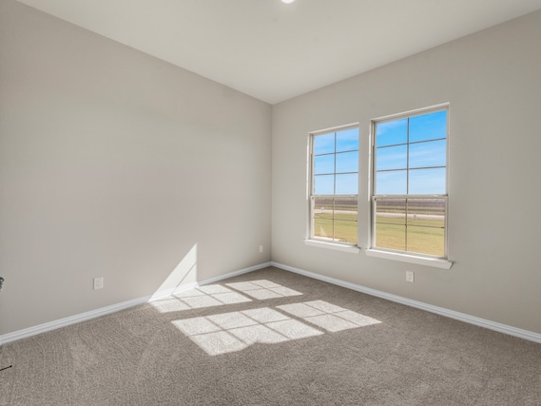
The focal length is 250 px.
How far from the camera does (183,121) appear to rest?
344 cm

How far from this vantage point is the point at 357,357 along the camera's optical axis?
2.09 metres

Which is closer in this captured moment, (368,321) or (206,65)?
(368,321)

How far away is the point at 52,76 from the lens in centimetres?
244

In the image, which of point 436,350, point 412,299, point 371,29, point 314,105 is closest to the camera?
point 436,350

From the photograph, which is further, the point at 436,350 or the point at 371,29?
the point at 371,29

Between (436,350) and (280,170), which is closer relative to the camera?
(436,350)

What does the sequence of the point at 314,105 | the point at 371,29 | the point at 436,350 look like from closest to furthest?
the point at 436,350, the point at 371,29, the point at 314,105

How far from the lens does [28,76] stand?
2.31m

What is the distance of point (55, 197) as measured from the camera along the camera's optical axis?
245 centimetres

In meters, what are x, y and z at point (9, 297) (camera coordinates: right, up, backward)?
(-2.28, -0.82, -2.24)

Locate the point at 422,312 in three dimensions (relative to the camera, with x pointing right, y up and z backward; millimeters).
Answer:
(1738, -1247, -2897)

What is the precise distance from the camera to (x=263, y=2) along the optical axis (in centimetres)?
226

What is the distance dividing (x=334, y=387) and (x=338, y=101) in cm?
346

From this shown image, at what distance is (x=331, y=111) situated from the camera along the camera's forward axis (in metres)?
3.83

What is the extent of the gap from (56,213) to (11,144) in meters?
0.68

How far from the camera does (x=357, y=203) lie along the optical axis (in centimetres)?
362

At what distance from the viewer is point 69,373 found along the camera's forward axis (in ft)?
6.16

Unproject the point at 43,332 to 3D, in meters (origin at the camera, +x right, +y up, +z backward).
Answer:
(-2.10, -1.20, -2.37)

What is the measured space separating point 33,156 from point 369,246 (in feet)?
12.4

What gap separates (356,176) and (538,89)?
1.92m

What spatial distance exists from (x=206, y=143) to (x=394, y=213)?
2743 millimetres

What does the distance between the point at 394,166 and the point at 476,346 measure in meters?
2.03
